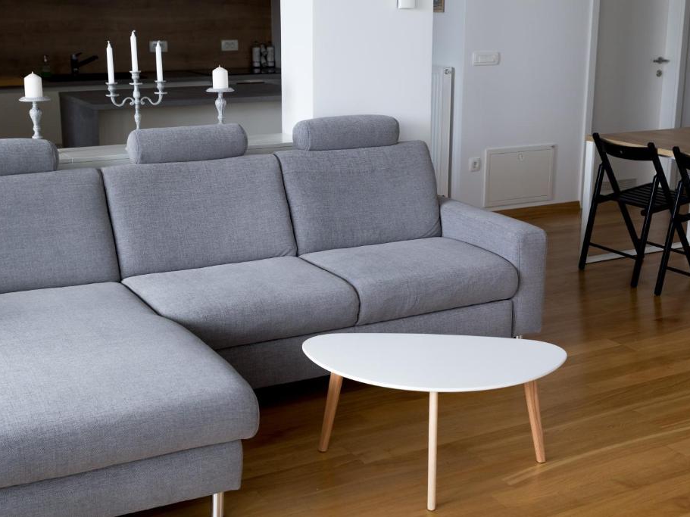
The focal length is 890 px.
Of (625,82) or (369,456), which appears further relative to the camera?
(625,82)

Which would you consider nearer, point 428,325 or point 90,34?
point 428,325

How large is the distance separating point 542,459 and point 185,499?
109 cm

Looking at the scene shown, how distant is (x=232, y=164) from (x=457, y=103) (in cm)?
248

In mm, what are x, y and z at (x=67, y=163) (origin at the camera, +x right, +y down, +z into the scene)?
(-1088, -374, 3516)

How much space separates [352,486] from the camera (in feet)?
8.54

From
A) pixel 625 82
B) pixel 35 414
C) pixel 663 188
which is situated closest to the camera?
pixel 35 414

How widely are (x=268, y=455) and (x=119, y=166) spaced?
1295 mm

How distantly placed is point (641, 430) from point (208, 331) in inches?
57.5

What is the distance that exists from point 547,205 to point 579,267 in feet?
4.42

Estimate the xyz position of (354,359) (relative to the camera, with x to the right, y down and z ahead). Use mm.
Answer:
(28, 287, 2547)

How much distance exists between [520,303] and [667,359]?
2.11ft

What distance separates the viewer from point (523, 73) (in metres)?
5.76

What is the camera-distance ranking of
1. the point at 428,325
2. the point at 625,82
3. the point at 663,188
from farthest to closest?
1. the point at 625,82
2. the point at 663,188
3. the point at 428,325

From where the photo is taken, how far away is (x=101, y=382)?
2.28 meters

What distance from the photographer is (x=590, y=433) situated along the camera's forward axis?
2.93 meters

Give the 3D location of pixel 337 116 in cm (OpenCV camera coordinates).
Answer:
(-3, -61, 386)

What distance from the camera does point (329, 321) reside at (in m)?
3.10

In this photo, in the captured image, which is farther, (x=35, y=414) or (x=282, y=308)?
(x=282, y=308)

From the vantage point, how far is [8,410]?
2.12 metres

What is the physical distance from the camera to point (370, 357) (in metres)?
2.56

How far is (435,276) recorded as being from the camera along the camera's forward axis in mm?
3280

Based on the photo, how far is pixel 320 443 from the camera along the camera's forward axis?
2.82m
